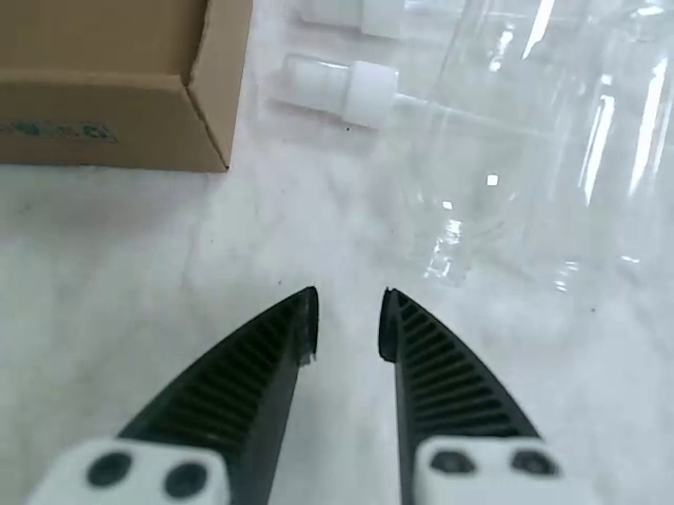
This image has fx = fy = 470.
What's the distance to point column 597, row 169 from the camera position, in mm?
182 mm
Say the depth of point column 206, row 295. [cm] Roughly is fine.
17 cm
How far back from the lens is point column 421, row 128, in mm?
188 mm
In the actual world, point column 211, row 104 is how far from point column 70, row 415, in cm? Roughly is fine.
11 cm
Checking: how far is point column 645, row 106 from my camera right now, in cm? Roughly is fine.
19 cm
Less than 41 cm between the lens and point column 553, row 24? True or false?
true
